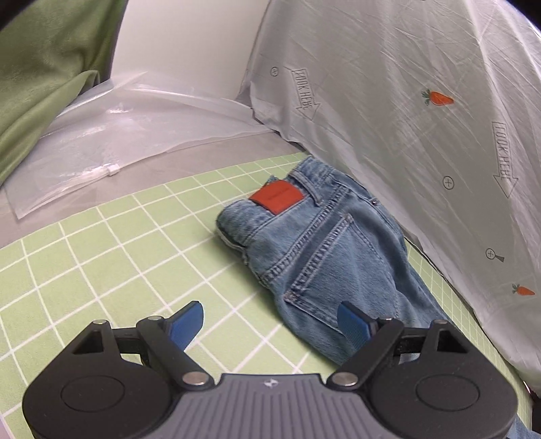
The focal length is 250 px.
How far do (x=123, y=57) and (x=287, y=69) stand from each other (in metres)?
0.404

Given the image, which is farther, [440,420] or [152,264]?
[152,264]

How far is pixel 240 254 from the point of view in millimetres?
264

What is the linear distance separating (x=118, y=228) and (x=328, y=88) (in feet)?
1.795

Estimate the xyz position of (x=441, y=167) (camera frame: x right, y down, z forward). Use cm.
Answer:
(36.7, -16.5, 42.1)

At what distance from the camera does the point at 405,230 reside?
0.507 meters

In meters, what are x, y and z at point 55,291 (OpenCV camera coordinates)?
(-0.171, 0.037, 0.147)

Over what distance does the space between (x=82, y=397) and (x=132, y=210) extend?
0.233m

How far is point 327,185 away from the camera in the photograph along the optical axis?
0.316 metres

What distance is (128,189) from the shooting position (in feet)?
0.843

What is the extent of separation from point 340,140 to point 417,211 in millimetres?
242

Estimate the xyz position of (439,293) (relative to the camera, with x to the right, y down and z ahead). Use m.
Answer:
(0.350, 0.098, 0.422)

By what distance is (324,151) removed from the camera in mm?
566

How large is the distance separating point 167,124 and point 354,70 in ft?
1.388

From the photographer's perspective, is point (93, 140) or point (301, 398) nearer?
point (301, 398)

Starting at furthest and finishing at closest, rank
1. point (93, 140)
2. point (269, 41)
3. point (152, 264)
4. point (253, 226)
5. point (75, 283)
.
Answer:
point (269, 41) > point (93, 140) > point (253, 226) > point (152, 264) > point (75, 283)

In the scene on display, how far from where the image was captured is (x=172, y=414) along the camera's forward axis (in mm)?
46

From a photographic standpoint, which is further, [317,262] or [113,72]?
[113,72]

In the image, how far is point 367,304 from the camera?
25.1 centimetres

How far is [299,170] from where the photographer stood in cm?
31.7

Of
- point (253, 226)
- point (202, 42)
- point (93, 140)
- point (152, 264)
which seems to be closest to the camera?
point (152, 264)

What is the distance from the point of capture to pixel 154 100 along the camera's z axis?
40.0cm

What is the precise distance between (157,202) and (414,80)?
21.05 inches
